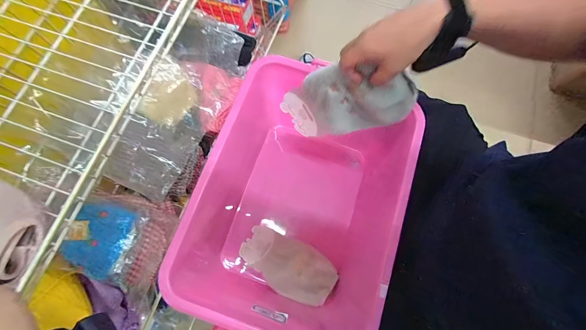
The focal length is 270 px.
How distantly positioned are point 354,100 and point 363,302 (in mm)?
498

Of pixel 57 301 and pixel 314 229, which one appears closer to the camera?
pixel 57 301

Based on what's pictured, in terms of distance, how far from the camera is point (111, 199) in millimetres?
624

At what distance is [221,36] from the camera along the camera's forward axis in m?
0.621

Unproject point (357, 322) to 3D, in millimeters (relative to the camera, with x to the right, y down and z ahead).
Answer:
(151, 369, 637)

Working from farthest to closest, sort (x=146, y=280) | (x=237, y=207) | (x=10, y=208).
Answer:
(x=237, y=207) > (x=146, y=280) > (x=10, y=208)

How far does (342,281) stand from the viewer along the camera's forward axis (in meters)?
0.710

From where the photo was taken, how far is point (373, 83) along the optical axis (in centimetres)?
41.9

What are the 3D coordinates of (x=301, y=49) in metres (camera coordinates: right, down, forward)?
(0.043, -0.603, 1.425)

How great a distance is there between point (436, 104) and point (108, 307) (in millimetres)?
816

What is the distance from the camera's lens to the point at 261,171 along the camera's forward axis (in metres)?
0.865

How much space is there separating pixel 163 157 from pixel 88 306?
1.083 feet

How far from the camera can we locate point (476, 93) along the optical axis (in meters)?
1.330

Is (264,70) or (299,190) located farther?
(299,190)

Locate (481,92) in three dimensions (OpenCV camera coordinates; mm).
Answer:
(912, -348, 1315)

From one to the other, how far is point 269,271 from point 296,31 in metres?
1.154

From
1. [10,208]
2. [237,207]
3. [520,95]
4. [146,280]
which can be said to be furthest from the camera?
[520,95]

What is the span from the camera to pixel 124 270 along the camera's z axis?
0.576 m

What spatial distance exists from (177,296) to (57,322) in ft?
0.896

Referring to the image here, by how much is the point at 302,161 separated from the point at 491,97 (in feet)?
3.536

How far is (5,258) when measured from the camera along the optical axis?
0.308m

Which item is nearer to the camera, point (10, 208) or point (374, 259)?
point (10, 208)

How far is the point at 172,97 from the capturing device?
0.667m
